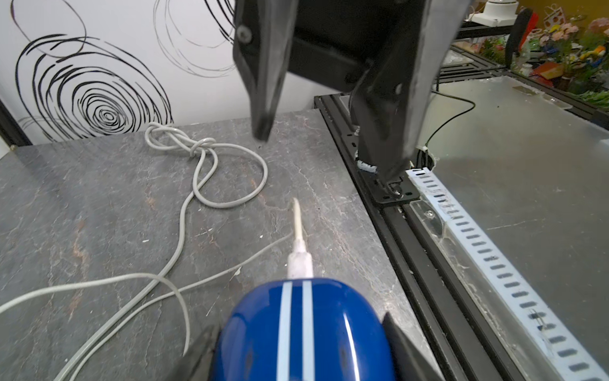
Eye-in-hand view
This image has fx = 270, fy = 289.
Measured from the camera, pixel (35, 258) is 0.366 meters away.
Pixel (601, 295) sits 0.290 meters from the camera.
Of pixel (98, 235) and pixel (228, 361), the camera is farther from pixel (98, 235).
